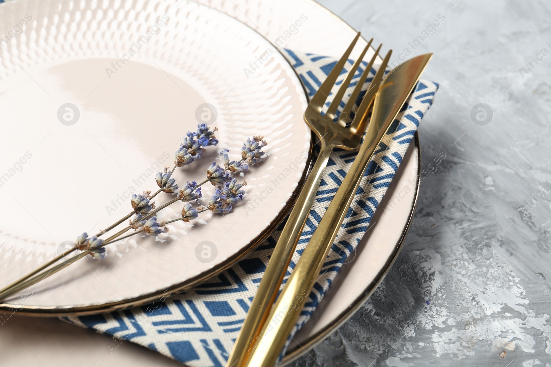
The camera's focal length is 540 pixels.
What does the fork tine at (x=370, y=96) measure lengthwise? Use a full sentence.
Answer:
The maximum extent of the fork tine at (x=370, y=96) is roughly 1.8 inches.
